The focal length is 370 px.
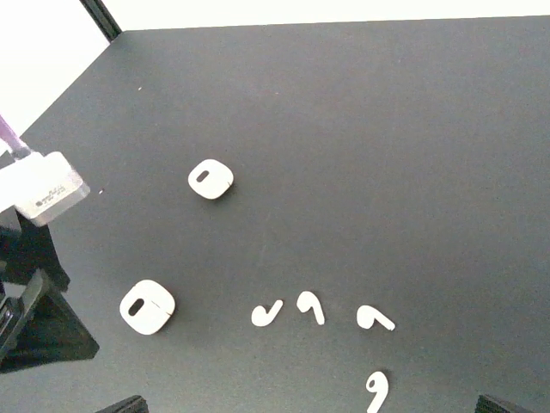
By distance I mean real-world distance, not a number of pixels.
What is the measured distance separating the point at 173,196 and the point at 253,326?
210mm

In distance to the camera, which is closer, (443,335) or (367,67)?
(443,335)

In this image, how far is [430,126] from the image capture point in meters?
0.41

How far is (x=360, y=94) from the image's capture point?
1.572 ft

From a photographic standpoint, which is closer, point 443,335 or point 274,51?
point 443,335

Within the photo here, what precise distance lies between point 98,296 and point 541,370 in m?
0.42

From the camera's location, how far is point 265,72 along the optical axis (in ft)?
1.88

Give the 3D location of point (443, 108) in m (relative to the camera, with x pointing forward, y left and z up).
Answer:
(0.422, -0.198, 0.114)

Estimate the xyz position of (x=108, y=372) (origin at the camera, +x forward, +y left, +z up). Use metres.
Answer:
(0.363, 0.157, -0.158)

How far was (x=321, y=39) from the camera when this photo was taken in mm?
579

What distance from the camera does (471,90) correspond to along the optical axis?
0.42 metres

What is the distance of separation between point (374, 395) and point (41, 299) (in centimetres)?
24.4

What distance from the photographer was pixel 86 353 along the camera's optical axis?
11.45 inches

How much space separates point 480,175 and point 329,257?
0.567 ft

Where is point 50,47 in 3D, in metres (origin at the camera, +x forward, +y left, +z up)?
(0.752, 0.436, 0.309)

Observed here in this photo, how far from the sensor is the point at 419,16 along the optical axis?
0.54 meters

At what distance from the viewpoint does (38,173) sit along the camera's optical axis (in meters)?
0.25

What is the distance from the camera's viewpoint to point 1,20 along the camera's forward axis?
679 mm

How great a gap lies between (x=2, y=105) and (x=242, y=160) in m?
0.51

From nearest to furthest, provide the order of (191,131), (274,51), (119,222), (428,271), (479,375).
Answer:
(479,375) → (428,271) → (119,222) → (191,131) → (274,51)

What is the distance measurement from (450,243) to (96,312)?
1.205ft

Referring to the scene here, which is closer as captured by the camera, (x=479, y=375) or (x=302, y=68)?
(x=479, y=375)

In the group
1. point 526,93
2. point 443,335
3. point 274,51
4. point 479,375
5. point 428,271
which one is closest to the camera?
point 479,375
